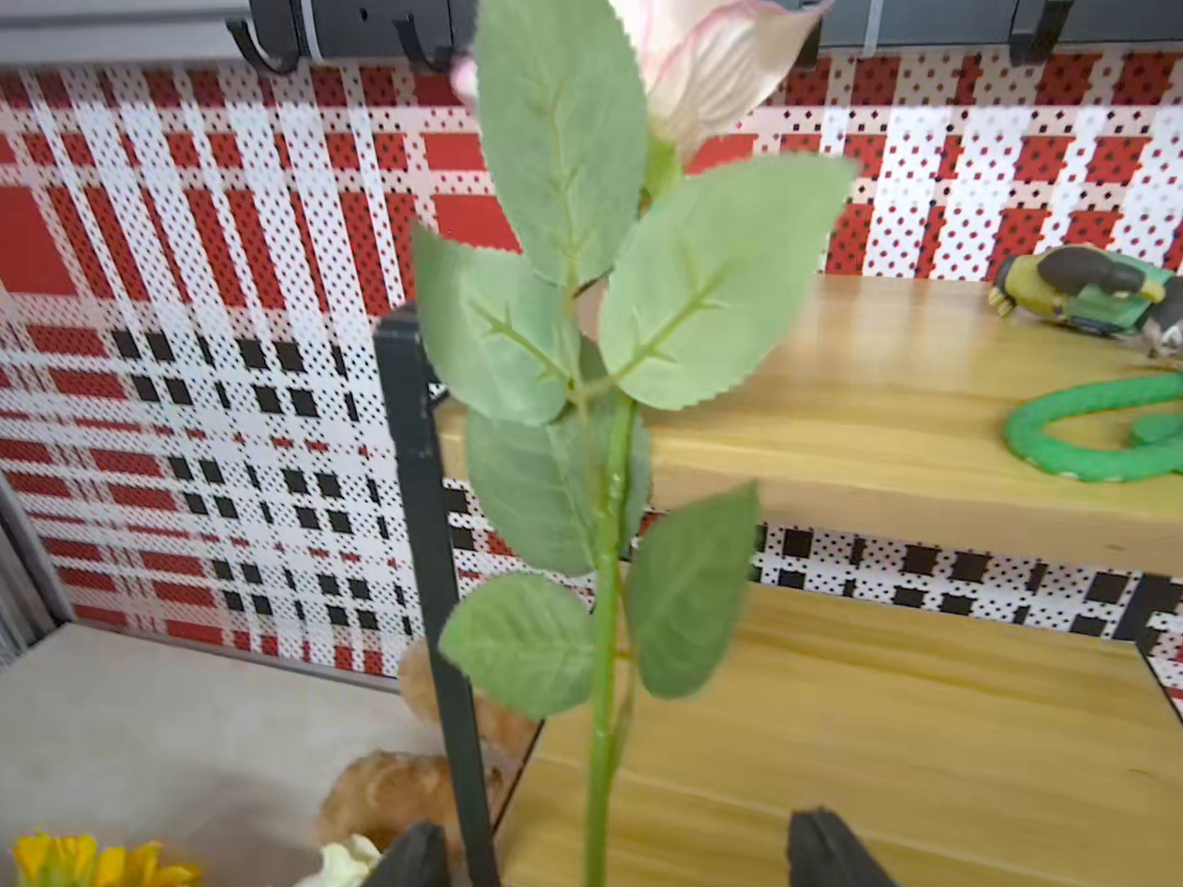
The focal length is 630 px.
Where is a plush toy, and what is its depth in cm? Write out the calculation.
Location: (1099, 292)
Opposite edges: (1116, 338), (1136, 260)
Apparent span = sqrt((1136 - 1116)**2 + (338 - 260)**2) = 81 px
Actual span ~ 2.4 cm
Distance from the camera = focal length * actual span / apparent span = 630 * 2.4 / 81 = 18.7 cm
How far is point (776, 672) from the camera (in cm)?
32.3
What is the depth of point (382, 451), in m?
0.481
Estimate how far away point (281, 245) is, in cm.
40.9
